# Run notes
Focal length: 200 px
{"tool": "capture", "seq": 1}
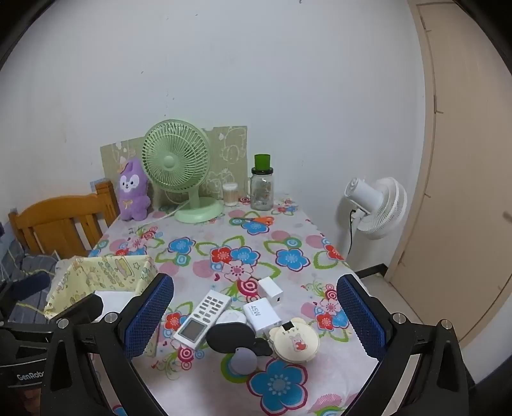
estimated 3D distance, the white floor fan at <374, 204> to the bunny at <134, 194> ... 92 centimetres.
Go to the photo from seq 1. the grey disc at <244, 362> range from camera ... 23 centimetres.
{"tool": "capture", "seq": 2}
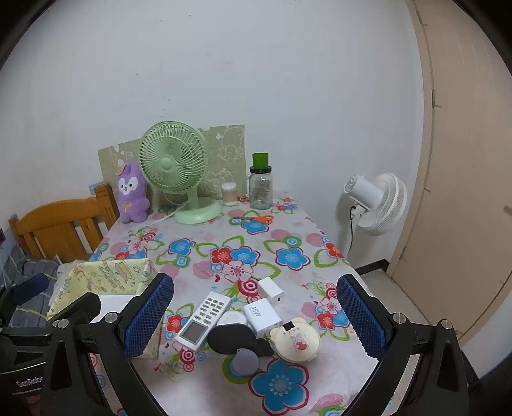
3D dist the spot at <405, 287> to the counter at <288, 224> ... 120 centimetres.
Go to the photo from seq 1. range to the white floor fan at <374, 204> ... 70 centimetres.
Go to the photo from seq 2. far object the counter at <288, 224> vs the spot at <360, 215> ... The spot at <360, 215>.
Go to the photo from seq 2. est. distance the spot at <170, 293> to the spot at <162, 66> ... 75 centimetres.
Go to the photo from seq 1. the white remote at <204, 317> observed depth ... 29 centimetres.
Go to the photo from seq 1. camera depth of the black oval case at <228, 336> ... 25 centimetres.
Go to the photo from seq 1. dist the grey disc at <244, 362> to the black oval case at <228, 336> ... 5 centimetres.
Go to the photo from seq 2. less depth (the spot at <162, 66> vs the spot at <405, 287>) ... The spot at <162, 66>.
